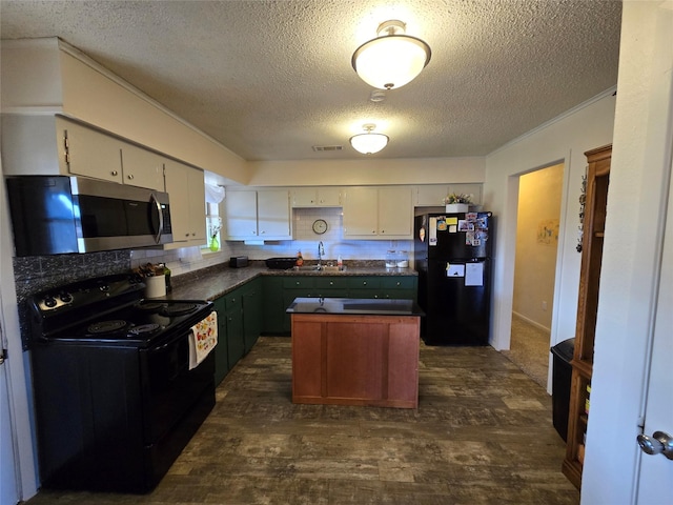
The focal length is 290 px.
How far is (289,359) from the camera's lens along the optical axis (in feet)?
10.7

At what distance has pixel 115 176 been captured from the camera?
1869 mm

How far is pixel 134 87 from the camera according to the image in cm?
193

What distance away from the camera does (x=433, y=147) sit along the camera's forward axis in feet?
11.3

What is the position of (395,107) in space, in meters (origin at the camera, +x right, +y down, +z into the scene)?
(0.47, -1.15, 2.29)

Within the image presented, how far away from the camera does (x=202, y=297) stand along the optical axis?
2508 mm

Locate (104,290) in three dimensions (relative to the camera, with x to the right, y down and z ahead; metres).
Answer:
(-1.57, 0.26, 1.94)

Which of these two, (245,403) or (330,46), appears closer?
(330,46)

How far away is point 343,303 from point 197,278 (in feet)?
6.32

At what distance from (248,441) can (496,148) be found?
12.9 feet

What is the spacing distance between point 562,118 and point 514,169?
779 millimetres

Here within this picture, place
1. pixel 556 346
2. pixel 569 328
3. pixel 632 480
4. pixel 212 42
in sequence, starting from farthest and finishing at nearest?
pixel 569 328 > pixel 556 346 > pixel 212 42 > pixel 632 480

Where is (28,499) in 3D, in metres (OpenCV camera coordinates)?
(-1.70, 1.36, 1.59)

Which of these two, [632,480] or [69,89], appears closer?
[632,480]

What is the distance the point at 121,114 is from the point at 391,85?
5.66 feet

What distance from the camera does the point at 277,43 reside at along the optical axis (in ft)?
4.89

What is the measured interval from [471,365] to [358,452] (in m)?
1.79

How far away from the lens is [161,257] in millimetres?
2904

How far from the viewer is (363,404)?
239 centimetres

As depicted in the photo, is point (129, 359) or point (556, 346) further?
point (556, 346)

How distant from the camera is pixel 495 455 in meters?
1.90

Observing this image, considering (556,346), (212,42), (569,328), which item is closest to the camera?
(212,42)

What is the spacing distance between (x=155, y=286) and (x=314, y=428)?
1.79 metres
